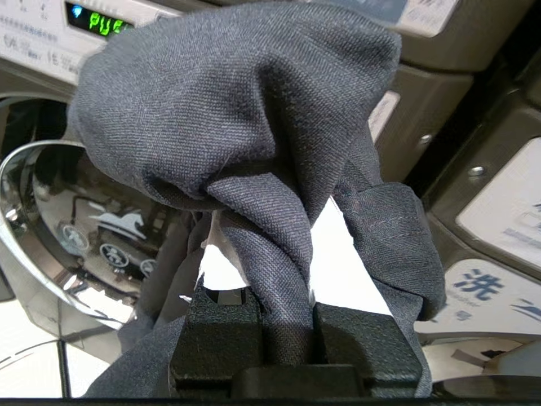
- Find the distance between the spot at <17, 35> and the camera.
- 33.9cm
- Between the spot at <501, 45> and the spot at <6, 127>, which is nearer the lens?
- The spot at <501, 45>
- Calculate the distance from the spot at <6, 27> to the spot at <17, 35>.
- 1.3cm
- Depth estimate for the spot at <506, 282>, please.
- 37.2cm
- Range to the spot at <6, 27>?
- 33.6cm
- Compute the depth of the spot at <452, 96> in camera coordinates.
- 31.5cm
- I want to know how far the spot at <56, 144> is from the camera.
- 45.5cm
